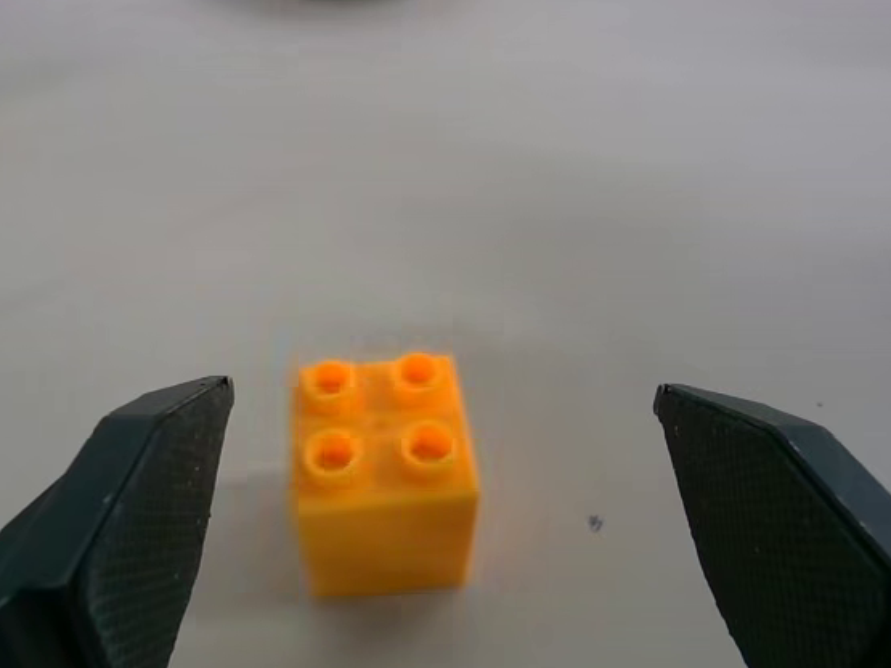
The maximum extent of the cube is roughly 4.9 centimetres.
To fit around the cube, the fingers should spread 3.3 centimetres.
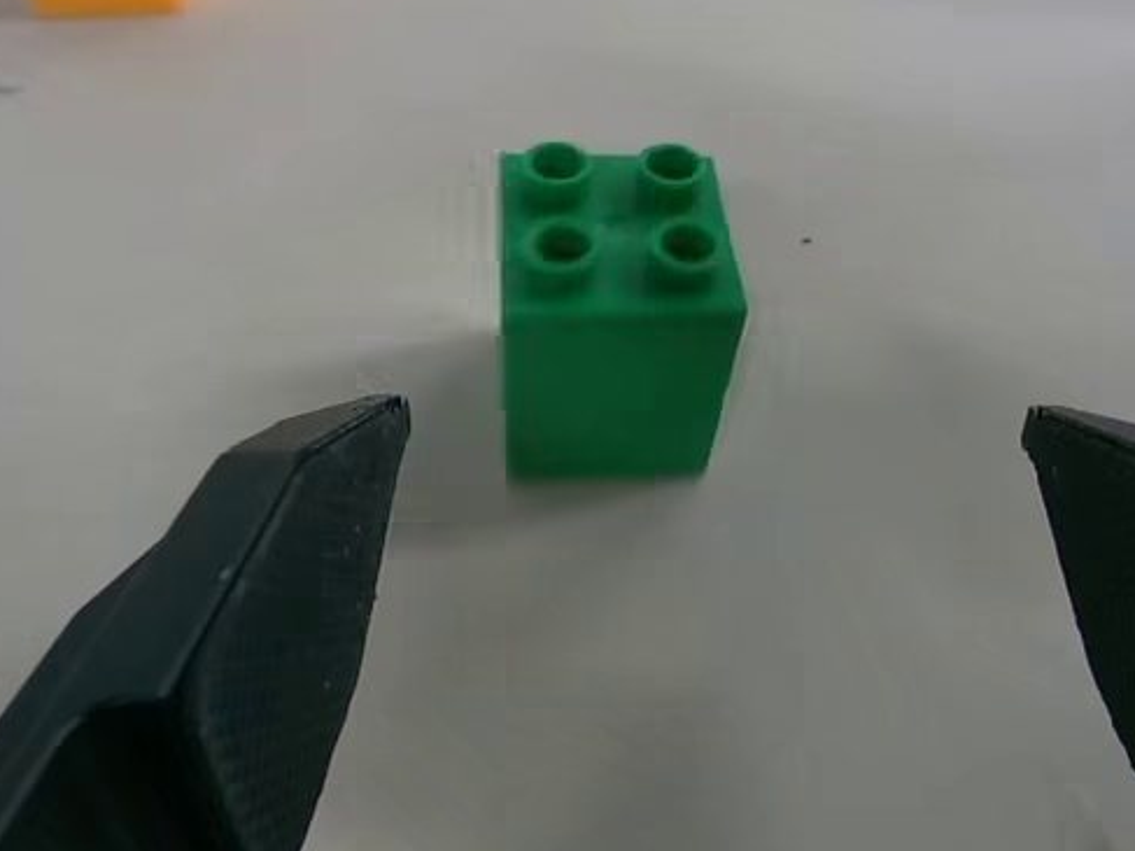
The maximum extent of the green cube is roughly 4.8 centimetres.
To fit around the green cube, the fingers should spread 3.1 centimetres.
